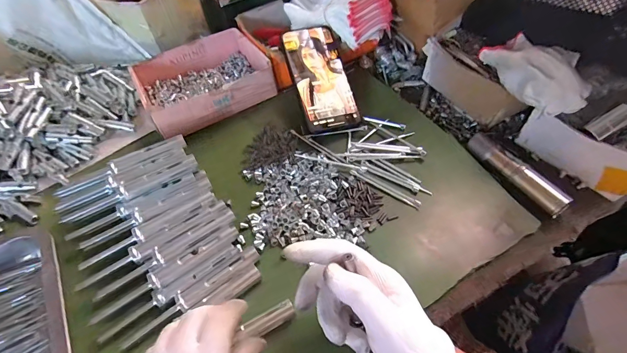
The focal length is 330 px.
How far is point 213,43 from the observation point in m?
0.533

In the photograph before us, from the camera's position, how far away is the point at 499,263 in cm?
33.6

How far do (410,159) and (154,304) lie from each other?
32.0cm

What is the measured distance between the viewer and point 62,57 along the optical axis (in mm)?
569

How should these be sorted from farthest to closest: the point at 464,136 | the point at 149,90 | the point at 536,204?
the point at 149,90
the point at 464,136
the point at 536,204

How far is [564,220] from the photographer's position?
13.89 inches

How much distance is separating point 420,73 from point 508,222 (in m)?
0.249

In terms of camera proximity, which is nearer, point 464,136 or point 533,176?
point 533,176

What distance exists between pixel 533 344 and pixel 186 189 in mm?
500

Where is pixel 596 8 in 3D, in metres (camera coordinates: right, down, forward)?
(0.310, -0.184, 0.366)

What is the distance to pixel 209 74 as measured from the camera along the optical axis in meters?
0.537

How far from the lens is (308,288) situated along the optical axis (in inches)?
10.60

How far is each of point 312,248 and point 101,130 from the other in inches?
15.09

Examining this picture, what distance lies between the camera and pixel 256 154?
42.6 cm

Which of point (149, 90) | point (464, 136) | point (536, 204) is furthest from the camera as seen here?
point (149, 90)

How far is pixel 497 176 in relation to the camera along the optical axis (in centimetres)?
38.4

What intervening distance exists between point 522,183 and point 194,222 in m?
0.360

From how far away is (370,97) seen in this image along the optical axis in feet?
1.644

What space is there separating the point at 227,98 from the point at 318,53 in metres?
0.141

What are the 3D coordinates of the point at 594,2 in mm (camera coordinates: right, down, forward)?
(307, -190, 365)

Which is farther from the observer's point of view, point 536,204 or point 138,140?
point 138,140

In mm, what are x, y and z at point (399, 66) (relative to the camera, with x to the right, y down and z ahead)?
(131, -168, 511)
